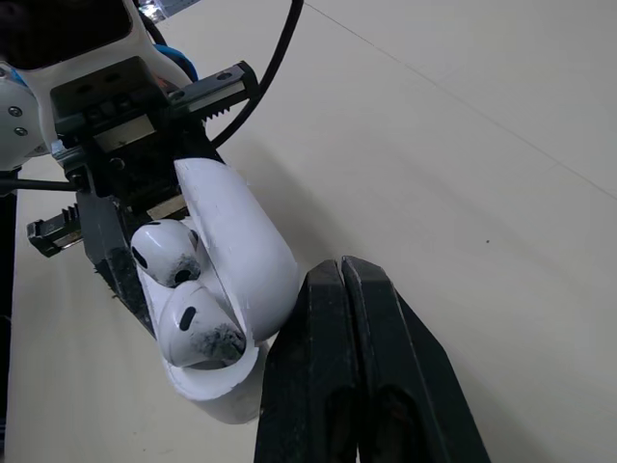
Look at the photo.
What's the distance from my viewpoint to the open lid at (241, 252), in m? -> 0.071 meters
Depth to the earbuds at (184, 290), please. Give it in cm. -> 7.5 centimeters
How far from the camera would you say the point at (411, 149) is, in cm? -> 28.2 centimeters
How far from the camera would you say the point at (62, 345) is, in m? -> 0.270 meters
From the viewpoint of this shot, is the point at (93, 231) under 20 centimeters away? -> yes
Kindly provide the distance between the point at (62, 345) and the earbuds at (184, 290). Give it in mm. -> 258 millimeters
